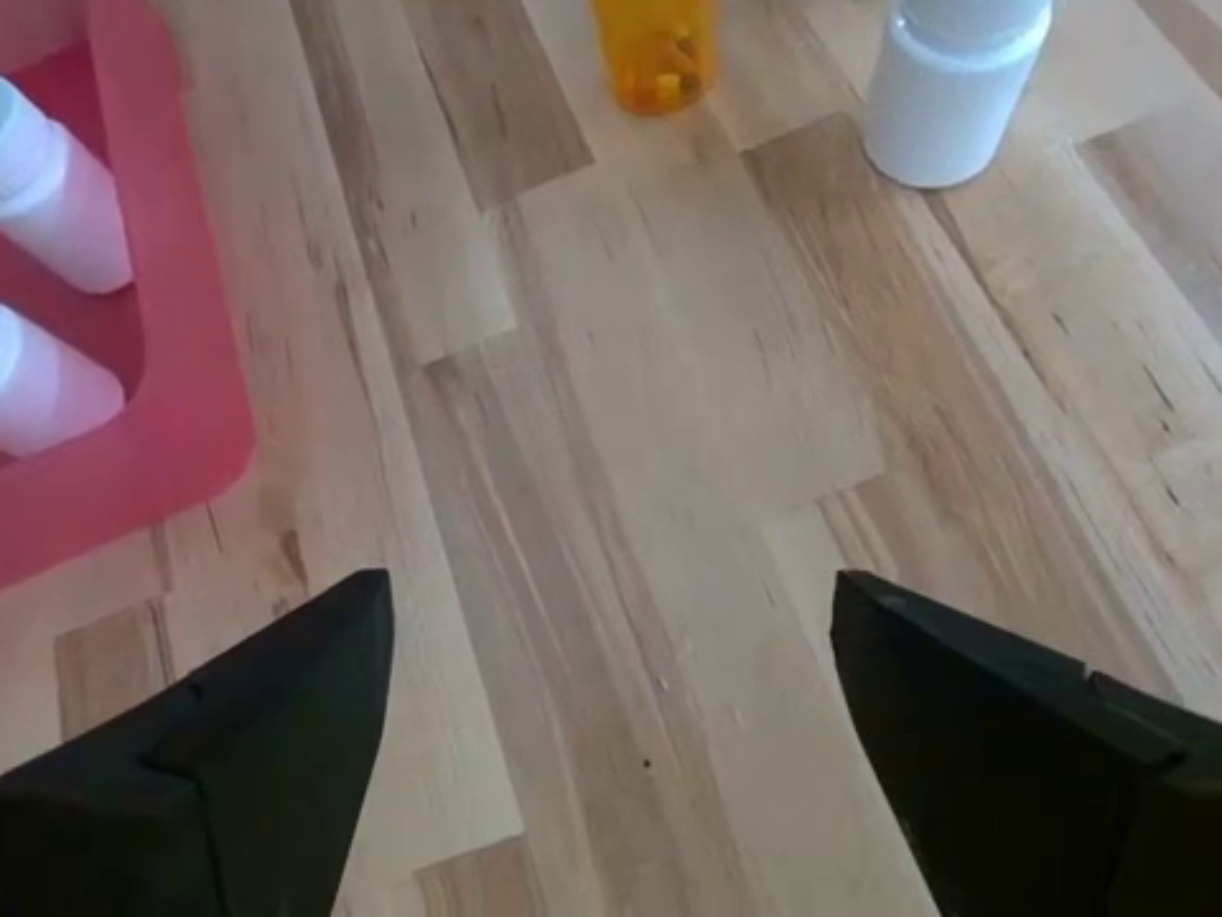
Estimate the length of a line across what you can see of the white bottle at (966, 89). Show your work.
Physical size ≈ 3.9 cm
Edge pixels: (876, 64), (1016, 103)
Size in pixels = √((1016 - 876)² + (103 - 64)²) = 145 px
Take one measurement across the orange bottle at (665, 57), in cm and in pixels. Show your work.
Physical size ≈ 3.6 cm
Edge pixels: (607, 57), (714, 57)
Size in pixels = 714 - 607 = 107 px
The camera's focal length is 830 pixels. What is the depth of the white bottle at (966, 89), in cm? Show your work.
Depth = focal length × physical size / size in pixels = 830 × 3.9 / 145 = 22.3 cm
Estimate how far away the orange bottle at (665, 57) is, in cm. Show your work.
Depth = focal length × physical size / size in pixels = 830 × 3.6 / 107 = 27.9 cm
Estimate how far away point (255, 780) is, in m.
0.065
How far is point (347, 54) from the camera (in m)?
0.326
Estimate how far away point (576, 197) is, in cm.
28.0
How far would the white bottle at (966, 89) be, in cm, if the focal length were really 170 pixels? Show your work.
Depth = focal length × physical size / size in pixels = 170 × 3.9 / 145 = 4.6 cm
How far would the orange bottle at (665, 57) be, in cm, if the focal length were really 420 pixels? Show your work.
Depth = focal length × physical size / size in pixels = 420 × 3.6 / 107 = 14.1 cm
